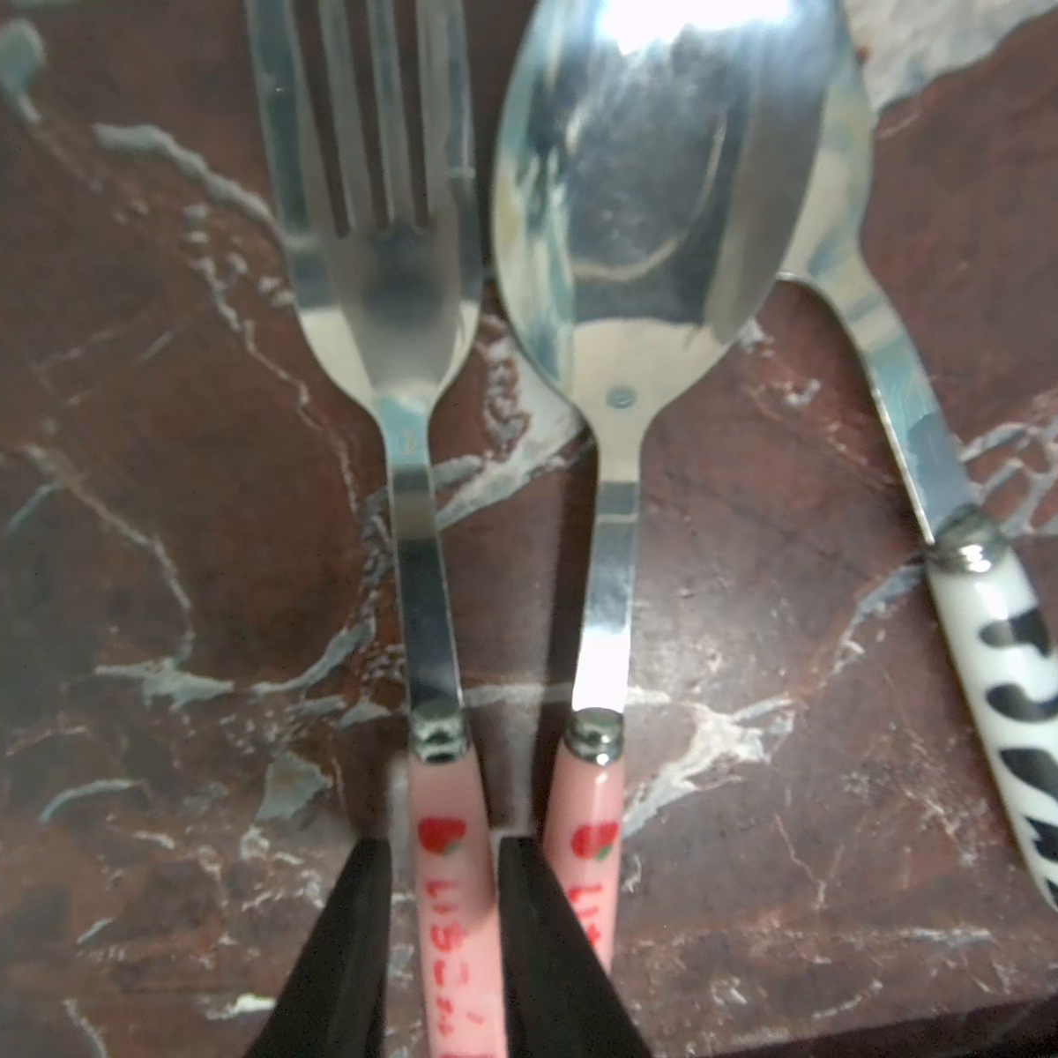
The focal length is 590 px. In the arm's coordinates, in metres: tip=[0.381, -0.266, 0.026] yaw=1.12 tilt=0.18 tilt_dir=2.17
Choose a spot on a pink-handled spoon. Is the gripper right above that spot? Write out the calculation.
Pink-handled spoon: at (632, 183)
Where the gripper would land: (443, 861)
Offset right in the image ≈ 0.022 m
Offset up in the image ≈ 0.092 m
Image right, in the arm's axes = (cos(yaw), sin(yaw)) = (cos(1.12), sin(1.12)) = (0.436, 0.900)
Image up, in the arm's axes = (-sin(yaw), cos(yaw)) = (-0.900, 0.436)
Move = offset right × image right + offset up × image up = 0.022 × (0.436, 0.900) + 0.092 × (-0.900, 0.436) = (-0.073, 0.060) m
Target = tip + move = (0.381, -0.266) + (-0.073, 0.060) = (0.308, -0.206) m
Distance to move = √((-0.073)² + 0.060²) = 0.094 m
Lined up (within 0.02 m)? 0.094 ≥ 0.02, so no
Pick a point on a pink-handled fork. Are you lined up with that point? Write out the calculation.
Pink-handled fork: at (403, 302)
Where the gripper would land: (443, 861)
Offset right in the image ≈ -0.004 m
Offset up in the image ≈ 0.080 m
Image right, in the arm's axes = (cos(yaw), sin(yaw)) = (cos(1.12), sin(1.12)) = (0.436, 0.900)
Image up, in the arm's axes = (-sin(yaw), cos(yaw)) = (-0.900, 0.436)
Move = offset right × image right + offset up × image up = -0.004 × (0.436, 0.900) + 0.080 × (-0.900, 0.436) = (-0.074, 0.031) m
Target = tip + move = (0.381, -0.266) + (-0.074, 0.031) = (0.307, -0.235) m
Distance to move = √((-0.074)² + 0.031²) = 0.080 m
Lined up (within 0.02 m)? 0.080 ≥ 0.02, so no
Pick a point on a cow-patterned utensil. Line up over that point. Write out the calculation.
Cow-patterned utensil: at (1009, 677)
Where the gripper would land: (443, 861)
Offset right in the image ≈ 0.084 m
Offset up in the image ≈ 0.031 m
Image right, in the arm's axes = (cos(yaw), sin(yaw)) = (cos(1.12), sin(1.12)) = (0.436, 0.900)
Image up, in the arm's axes = (-sin(yaw), cos(yaw)) = (-0.900, 0.436)
Move = offset right × image right + offset up × image up = 0.084 × (0.436, 0.900) + 0.031 × (-0.900, 0.436) = (0.009, 0.089) m
Target = tip + move = (0.381, -0.266) + (0.009, 0.089) = (0.390, -0.177) m
Distance to move = √(0.009² + 0.089²) = 0.089 m
Lined up before the move (within 0.02 m)? 0.089 ≥ 0.02, so no
